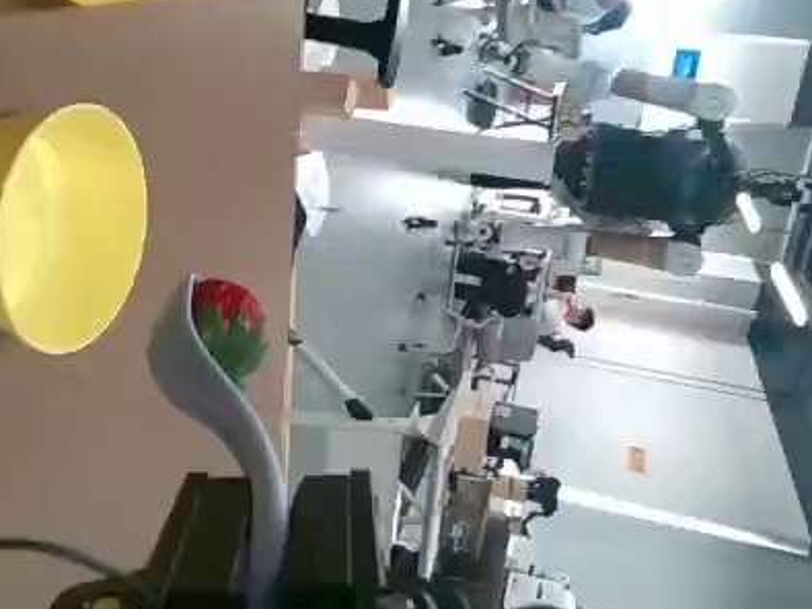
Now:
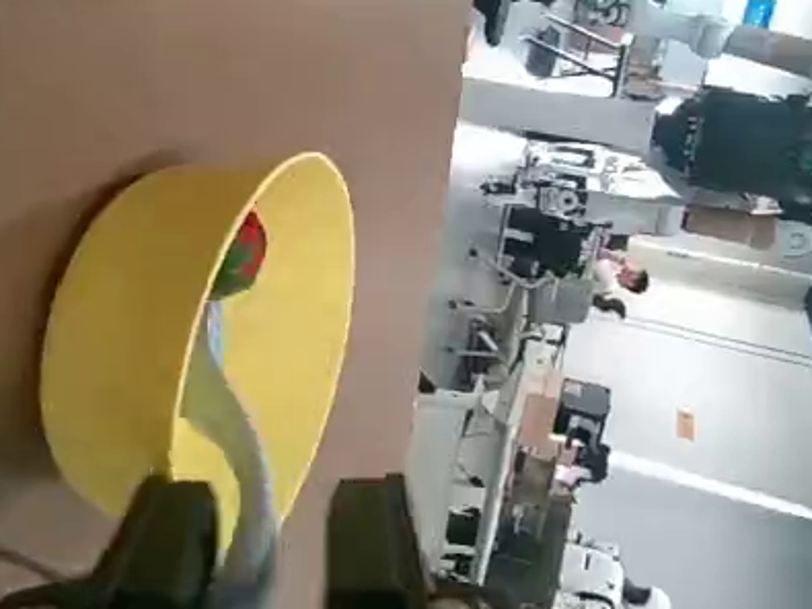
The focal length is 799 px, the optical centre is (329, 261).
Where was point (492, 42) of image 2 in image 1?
[386, 86]
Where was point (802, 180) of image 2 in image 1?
[685, 204]
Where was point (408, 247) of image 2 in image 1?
[253, 223]
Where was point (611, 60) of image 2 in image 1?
[546, 110]
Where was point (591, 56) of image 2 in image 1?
[530, 107]
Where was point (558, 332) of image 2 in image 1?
[508, 372]
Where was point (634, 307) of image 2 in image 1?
[582, 346]
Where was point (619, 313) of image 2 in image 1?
[568, 353]
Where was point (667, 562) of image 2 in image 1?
[619, 591]
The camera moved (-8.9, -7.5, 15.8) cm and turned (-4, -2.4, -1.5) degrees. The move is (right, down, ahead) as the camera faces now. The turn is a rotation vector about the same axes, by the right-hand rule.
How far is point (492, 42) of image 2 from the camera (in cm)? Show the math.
In image 1: (386, 86)
Lens distortion: small
Corrected for the turn = (386, 86) rotated by (4, 2.4, 1.5) degrees = (427, 28)
Disparity in x = 427 − 492 = -65 px
Pixels from centre = 427 − 329 = 98 px
Depth = (focal length × move right − pixels from centre × move ahead) ÷ disparity = (799 × (-8.9) − 98 × 15.8) ÷ (-65) = (-7111.1 − 1548.4) ÷ (-65) = -8659.5 ÷ (-65) = 133.2 cm
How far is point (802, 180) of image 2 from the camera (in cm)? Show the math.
In image 1: (685, 204)
Lens distortion: small
Corrected for the turn = (685, 204) rotated by (4, 2.4, 1.5) degrees = (731, 156)
Disparity in x = 731 − 802 = -71 px
Pixels from centre = 731 − 329 = 402 px
Depth = (focal length × move right − pixels from centre × move ahead) ÷ disparity = (799 × (-8.9) − 402 × 15.8) ÷ (-71) = (-7111.1 − 6351.6) ÷ (-71) = -13462.7 ÷ (-71) = 189.6 cm
